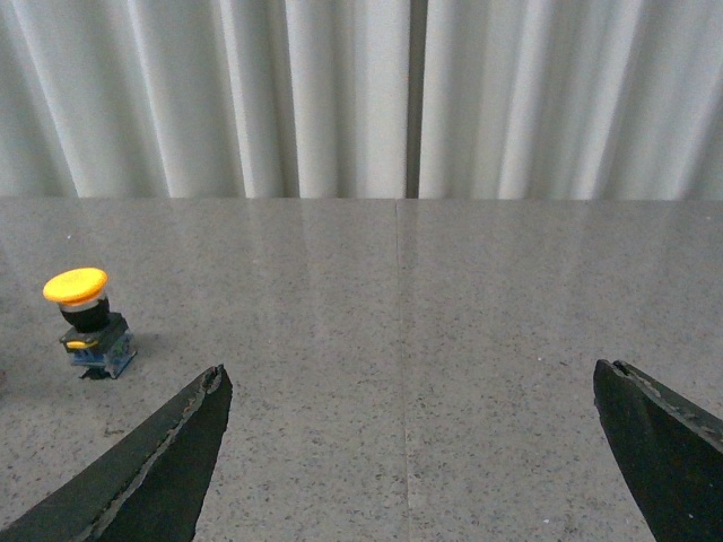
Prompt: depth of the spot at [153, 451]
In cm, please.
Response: About 7cm from the camera.

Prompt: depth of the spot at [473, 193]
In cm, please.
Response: About 69cm from the camera.

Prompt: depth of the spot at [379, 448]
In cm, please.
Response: About 28cm from the camera.

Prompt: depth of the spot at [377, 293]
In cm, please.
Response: About 43cm from the camera.

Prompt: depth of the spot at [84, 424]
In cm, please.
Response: About 30cm from the camera.

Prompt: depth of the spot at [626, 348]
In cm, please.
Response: About 36cm from the camera.

